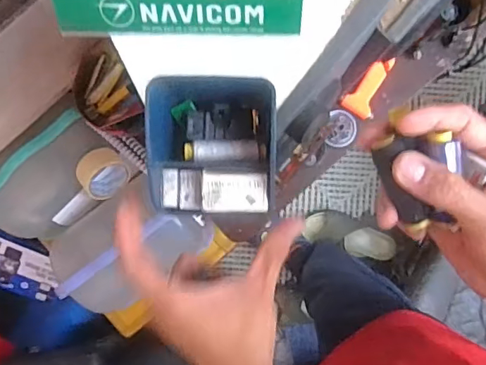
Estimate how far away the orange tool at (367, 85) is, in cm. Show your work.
Edge pixels: (391, 58), (365, 119)
Actual span parallel to the image plane ≈ 11.8 cm
Span in the image = √((391 - 365)² + (119 - 58)²) = 66 px
Focal length ≈ 510 px
Depth = focal length × actual span / span in the image = 510 × 11.8 / 66 = 91.2 cm
